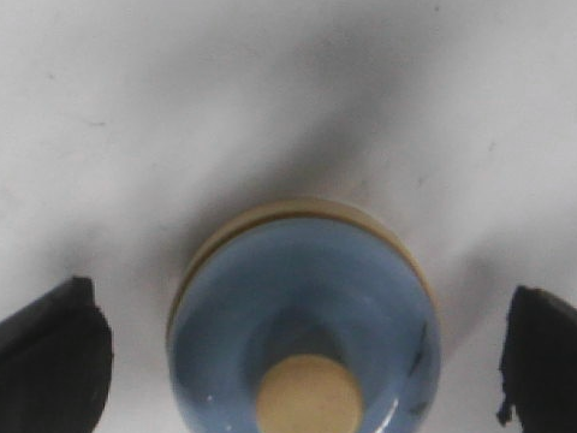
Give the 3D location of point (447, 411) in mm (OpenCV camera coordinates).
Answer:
(42, 51, 155)

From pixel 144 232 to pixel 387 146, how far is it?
64 mm

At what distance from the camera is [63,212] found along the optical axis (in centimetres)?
14.8

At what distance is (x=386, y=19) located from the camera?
0.140 metres

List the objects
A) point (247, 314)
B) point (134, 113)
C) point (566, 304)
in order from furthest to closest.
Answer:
1. point (134, 113)
2. point (247, 314)
3. point (566, 304)

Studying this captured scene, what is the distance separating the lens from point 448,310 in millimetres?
151

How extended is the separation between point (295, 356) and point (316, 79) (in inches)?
2.65

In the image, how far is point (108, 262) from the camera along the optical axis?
15.0 centimetres

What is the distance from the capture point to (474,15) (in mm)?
140

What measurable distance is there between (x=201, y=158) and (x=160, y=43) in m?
0.029

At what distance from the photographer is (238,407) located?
0.117 metres

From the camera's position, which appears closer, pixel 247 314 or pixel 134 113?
pixel 247 314

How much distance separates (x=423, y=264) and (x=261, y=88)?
6.0 centimetres

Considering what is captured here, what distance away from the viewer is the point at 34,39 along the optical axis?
0.463 feet

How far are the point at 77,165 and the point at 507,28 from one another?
0.110 meters

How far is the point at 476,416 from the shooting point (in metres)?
0.156

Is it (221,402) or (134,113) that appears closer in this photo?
(221,402)

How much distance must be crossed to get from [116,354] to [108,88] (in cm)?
6.6

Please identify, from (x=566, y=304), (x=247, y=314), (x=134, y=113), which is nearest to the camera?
(x=566, y=304)

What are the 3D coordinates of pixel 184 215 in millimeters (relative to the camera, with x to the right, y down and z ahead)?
(-26, 0, 148)

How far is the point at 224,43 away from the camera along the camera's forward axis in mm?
141

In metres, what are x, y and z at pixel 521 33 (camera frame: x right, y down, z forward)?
(0.057, -0.045, 0.141)

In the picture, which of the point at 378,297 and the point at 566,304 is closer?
the point at 566,304
